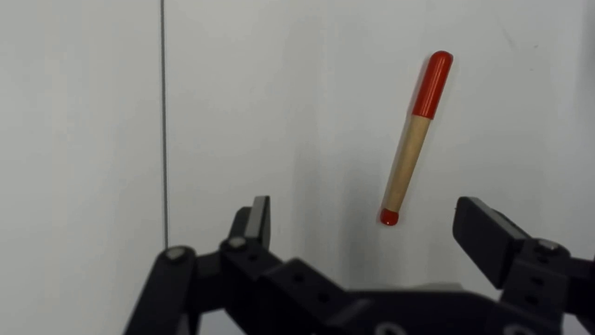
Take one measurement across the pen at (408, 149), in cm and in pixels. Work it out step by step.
Physical size ~ 13.2 cm
Edges: (384, 223), (441, 51)
Apparent size = sqrt((441 - 384)**2 + (223 - 51)**2) = 181 px
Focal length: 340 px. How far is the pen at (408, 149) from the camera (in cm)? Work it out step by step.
Depth = focal length * physical size / apparent size = 340 * 13.2 / 181 = 24.8 cm
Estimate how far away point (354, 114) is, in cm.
26.6
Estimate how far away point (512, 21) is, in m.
0.25
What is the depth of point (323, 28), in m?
0.26
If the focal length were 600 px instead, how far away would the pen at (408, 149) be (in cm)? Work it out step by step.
Depth = focal length * physical size / apparent size = 600 * 13.2 / 181 = 43.8 cm
